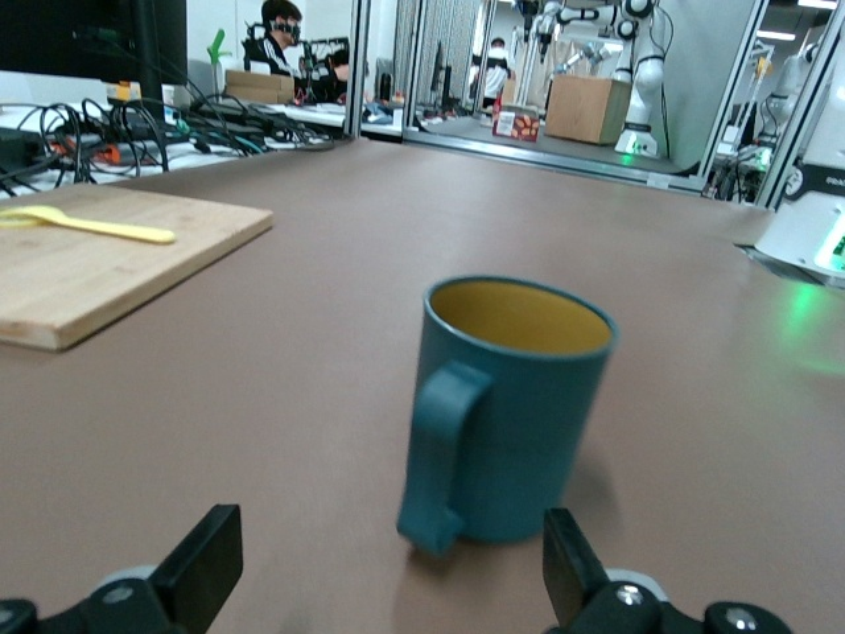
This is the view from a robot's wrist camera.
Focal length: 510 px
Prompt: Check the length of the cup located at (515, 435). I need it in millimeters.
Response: 115 mm

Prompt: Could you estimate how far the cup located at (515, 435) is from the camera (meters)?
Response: 0.190 m

